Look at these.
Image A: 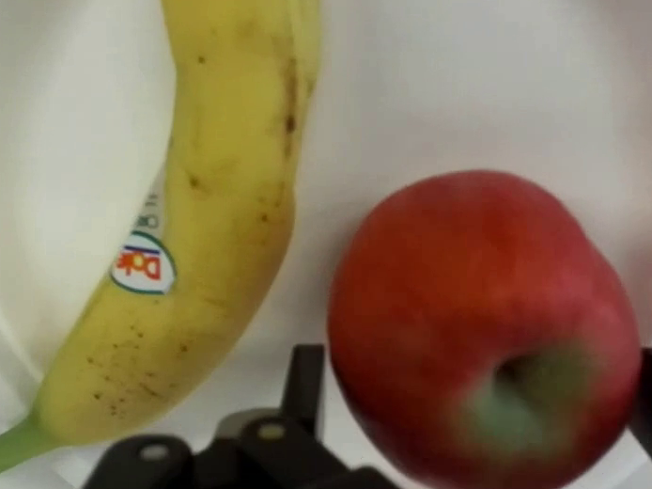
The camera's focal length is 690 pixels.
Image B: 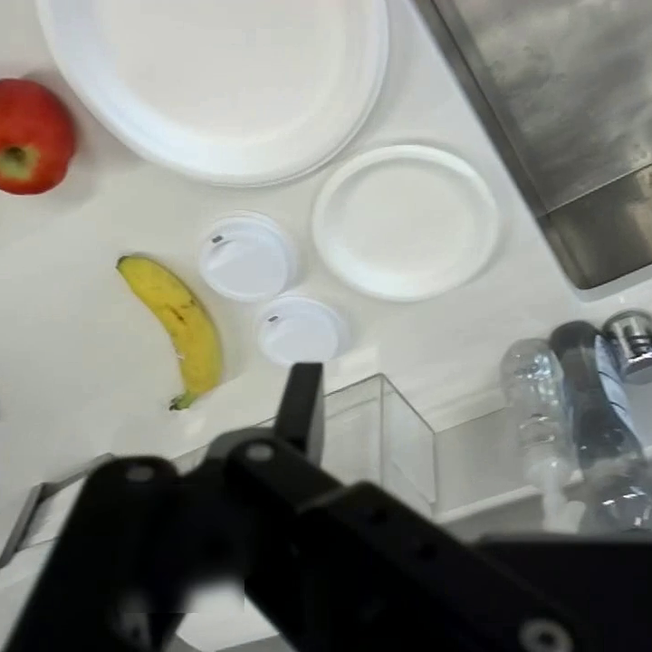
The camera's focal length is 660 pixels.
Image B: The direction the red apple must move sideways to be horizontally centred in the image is right.
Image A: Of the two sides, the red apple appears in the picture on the right.
